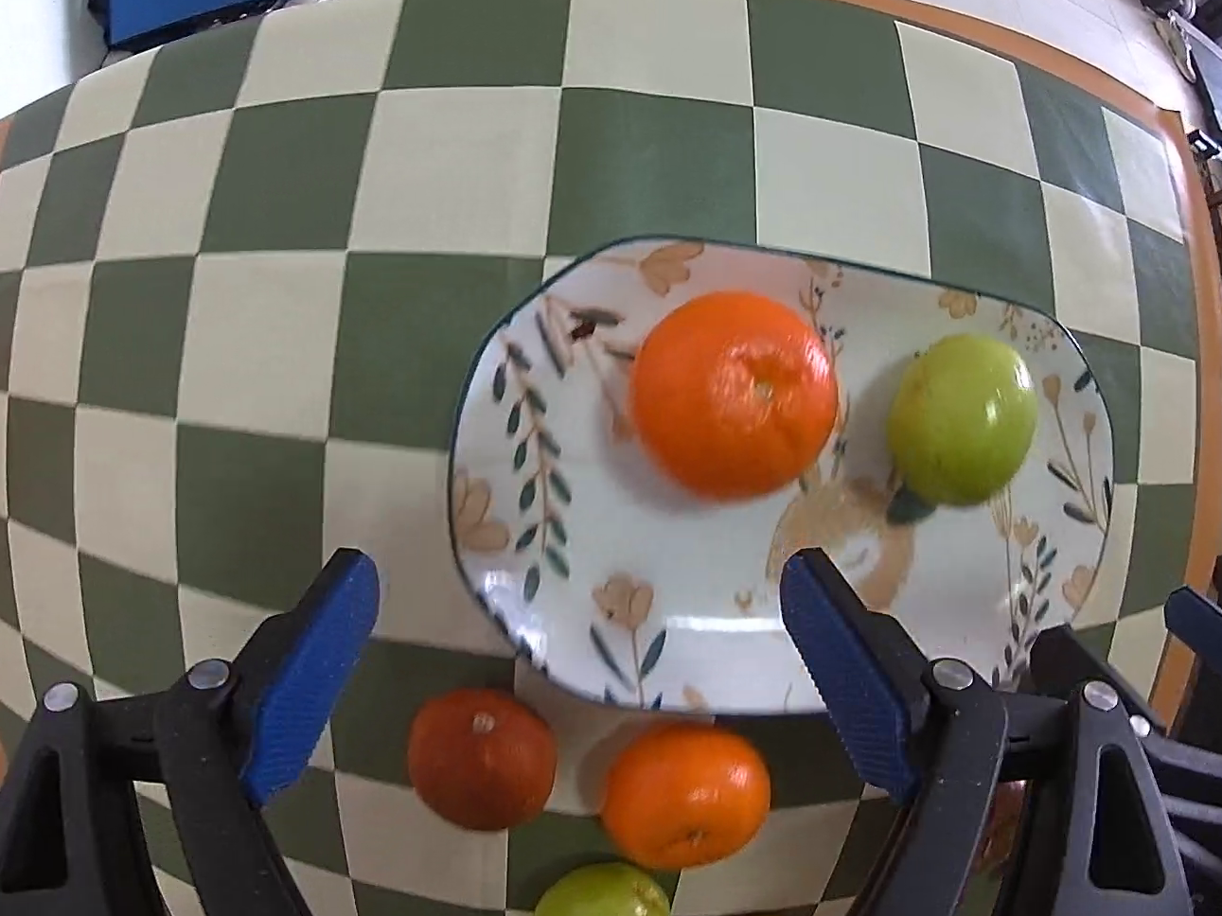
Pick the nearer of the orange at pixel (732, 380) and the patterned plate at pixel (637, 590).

The orange

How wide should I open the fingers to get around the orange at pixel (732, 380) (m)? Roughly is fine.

0.06 m

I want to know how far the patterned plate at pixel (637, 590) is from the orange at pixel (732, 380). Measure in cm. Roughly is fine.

9 cm

